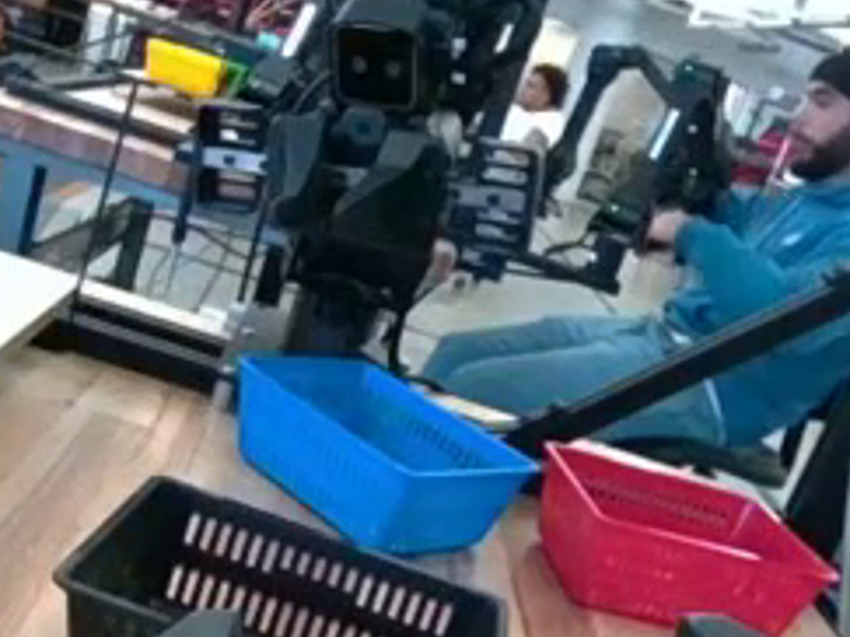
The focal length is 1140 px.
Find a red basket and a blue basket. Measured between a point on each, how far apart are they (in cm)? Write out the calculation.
Red basket: at (666, 547), depth ~ 63.9 cm
Blue basket: at (411, 481), depth ~ 58.0 cm
Difference in the image plane ~ 15.1 cm
Depth difference = 63.9 - 58.0 = 5.9 cm
Distance = sqrt(difference in the image plane**2 + depth difference**2) = sqrt(15.1**2 + 5.9**2) = 16.2 cm
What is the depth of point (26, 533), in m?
0.517
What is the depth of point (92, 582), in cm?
41.1
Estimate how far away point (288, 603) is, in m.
0.484
